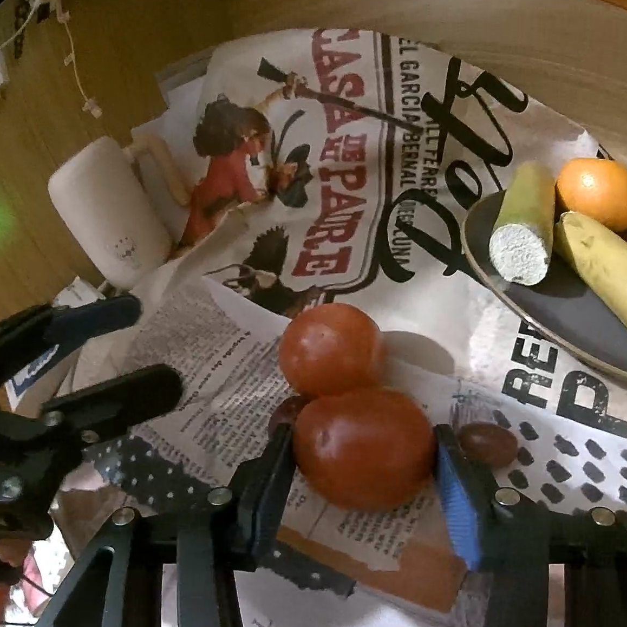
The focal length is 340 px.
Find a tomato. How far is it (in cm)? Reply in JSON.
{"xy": [365, 446], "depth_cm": 9.6}
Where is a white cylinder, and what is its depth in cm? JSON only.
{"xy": [97, 194], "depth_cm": 19.8}
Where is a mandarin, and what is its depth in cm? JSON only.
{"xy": [600, 189], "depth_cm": 15.5}
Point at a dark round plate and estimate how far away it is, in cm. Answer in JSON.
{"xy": [560, 307], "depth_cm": 15.5}
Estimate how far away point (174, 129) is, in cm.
25.1
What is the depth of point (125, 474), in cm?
13.4
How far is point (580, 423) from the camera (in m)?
0.127
